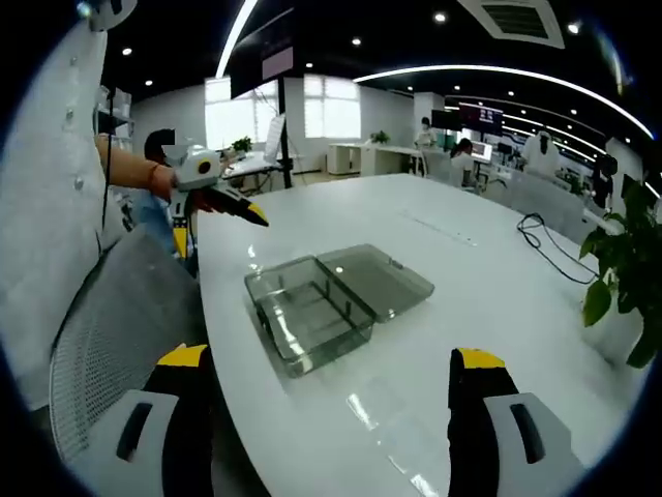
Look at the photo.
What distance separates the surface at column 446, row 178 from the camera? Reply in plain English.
It's 183.7 cm away.

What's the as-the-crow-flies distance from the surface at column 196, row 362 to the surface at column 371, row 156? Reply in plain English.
I get 419.8 cm.

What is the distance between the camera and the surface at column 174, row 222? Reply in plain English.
It's roughly 24.7 cm from the lens.

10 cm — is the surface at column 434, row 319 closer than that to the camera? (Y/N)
N

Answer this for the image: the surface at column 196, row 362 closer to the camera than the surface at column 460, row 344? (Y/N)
Y

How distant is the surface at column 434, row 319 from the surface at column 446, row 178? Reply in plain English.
It comes to 201.2 cm.

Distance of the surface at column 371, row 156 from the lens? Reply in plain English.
Roughly 375.8 cm from the viewpoint.

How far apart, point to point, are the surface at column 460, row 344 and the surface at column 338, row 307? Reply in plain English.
The distance is about 18.1 cm.

